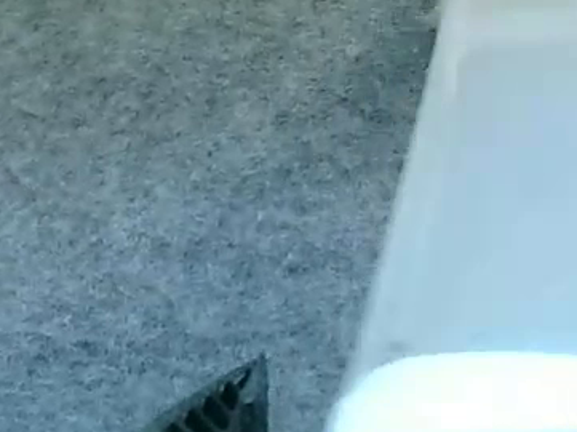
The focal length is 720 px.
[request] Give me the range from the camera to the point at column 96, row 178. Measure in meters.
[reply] ~0.251 m
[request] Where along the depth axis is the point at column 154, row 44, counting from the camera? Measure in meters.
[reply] ~0.284 m
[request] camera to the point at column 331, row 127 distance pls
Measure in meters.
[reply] ~0.257 m
